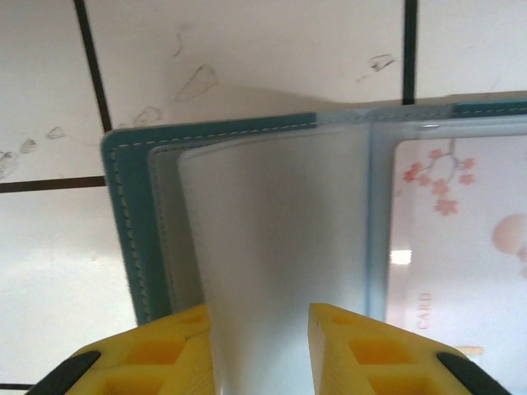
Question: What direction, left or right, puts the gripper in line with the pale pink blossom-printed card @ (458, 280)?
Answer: Right.

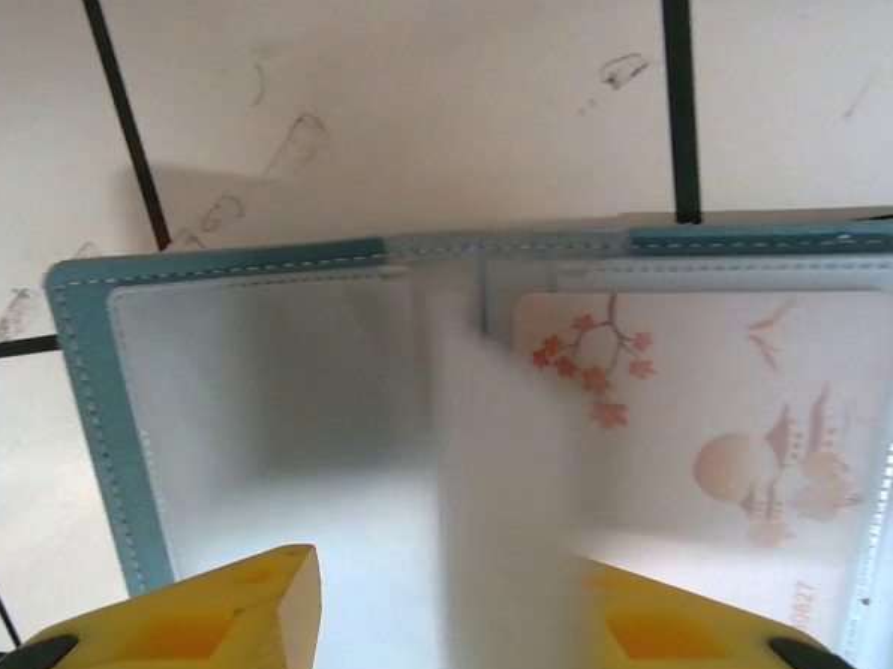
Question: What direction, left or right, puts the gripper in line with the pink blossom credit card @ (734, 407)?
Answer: Right.

